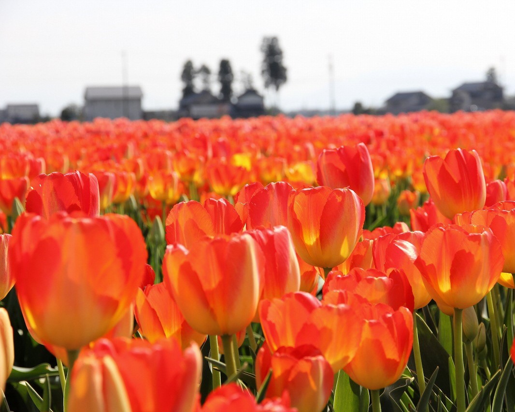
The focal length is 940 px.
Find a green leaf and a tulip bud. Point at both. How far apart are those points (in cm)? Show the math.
Green leaf: pixel (434, 356), depth ≈ 75.1 cm
Tulip bud: pixel (470, 323), depth ≈ 70.1 cm
Difference in the image plane ≈ 3.7 cm
Depth difference = 75.1 − 70.1 = 5.0 cm
Total distance = √(difference in the image plane² + depth difference²) = √(3.7² + 5.0²) = 6.2 cm
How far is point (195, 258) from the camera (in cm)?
51.4
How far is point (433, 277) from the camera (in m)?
0.590
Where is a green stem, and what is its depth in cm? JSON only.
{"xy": [418, 356], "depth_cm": 63.8}
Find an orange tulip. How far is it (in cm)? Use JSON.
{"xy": [76, 273], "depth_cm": 46.9}
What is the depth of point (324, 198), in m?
0.640
